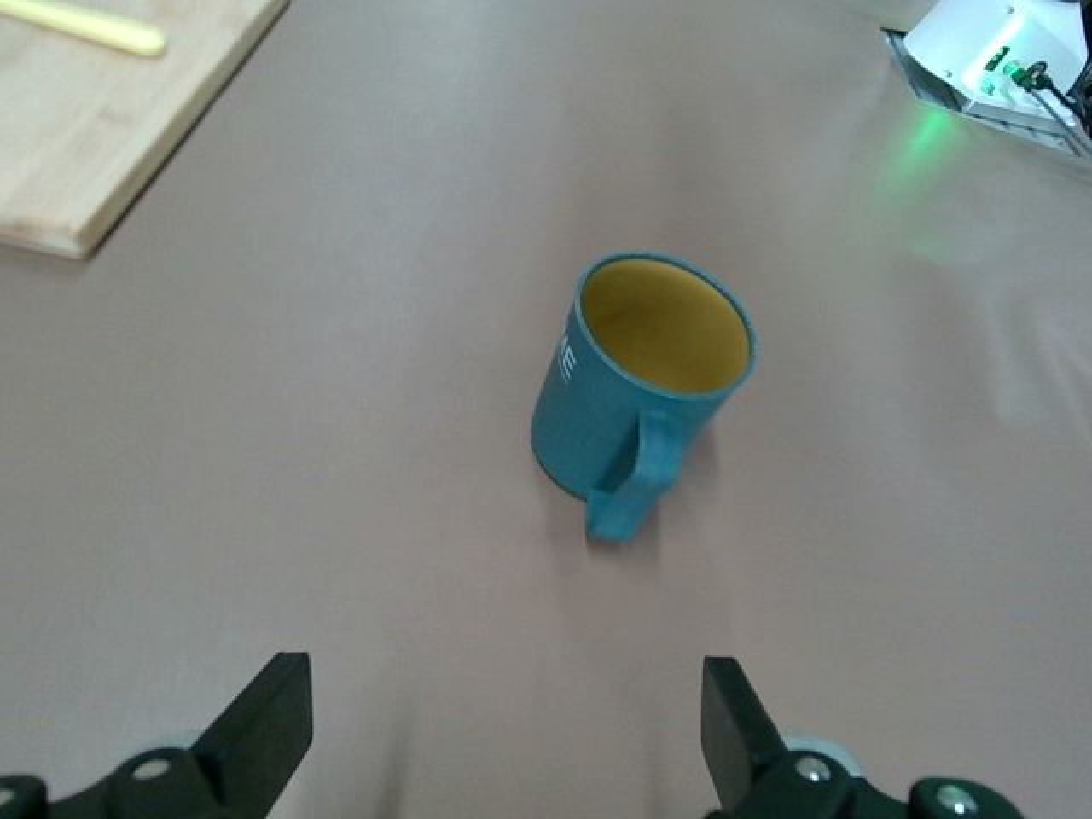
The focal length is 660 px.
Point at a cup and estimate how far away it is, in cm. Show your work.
Location: (657, 342)
Edge pixels: (558, 481), (702, 272)
Span in the image = sqrt((702 - 558)^2 + (481 - 272)^2) = 254 px
Real span: about 11.7 cm
Distance from the camera = focal length * real span / span in the image = 660 * 11.7 / 254 = 30.4 cm
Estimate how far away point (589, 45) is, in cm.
62.7
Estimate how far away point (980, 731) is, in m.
0.307
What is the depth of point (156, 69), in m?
0.415
